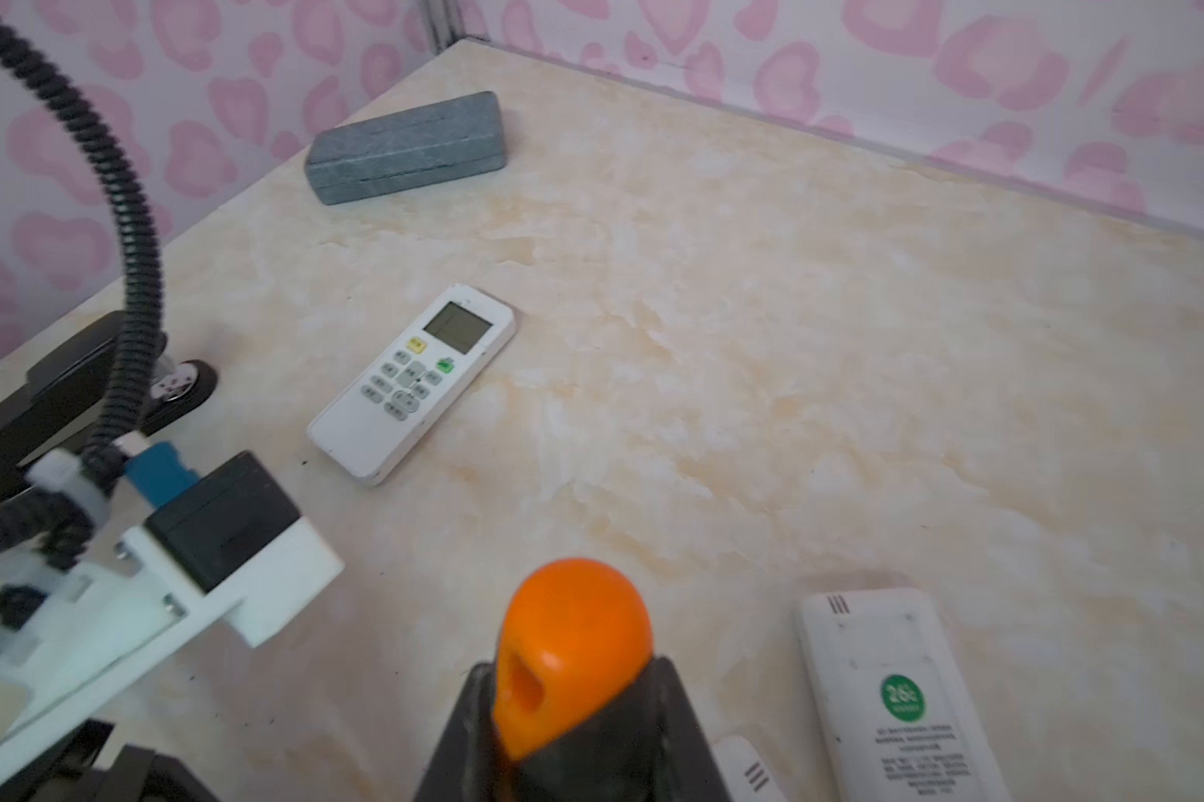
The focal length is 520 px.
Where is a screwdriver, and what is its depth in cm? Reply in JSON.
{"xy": [576, 689], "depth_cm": 6.9}
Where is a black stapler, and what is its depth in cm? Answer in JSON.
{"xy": [42, 420], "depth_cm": 28.6}
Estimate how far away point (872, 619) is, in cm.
21.0
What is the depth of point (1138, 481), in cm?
24.5
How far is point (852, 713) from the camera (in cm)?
19.4
